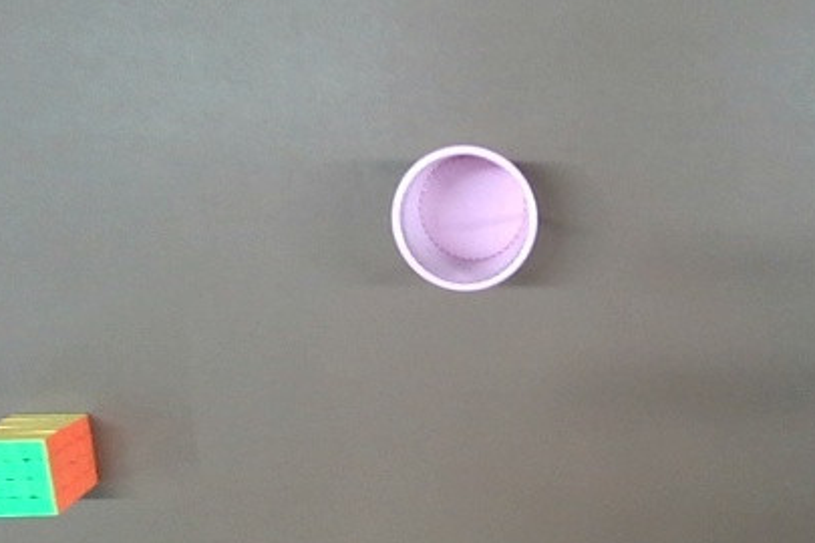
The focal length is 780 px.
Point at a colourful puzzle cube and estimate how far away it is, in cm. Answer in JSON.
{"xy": [31, 463], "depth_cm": 55.5}
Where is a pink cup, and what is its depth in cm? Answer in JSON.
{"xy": [465, 212], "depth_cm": 57.5}
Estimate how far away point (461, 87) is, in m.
0.558
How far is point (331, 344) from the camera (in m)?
0.601
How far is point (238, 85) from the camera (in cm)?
55.5
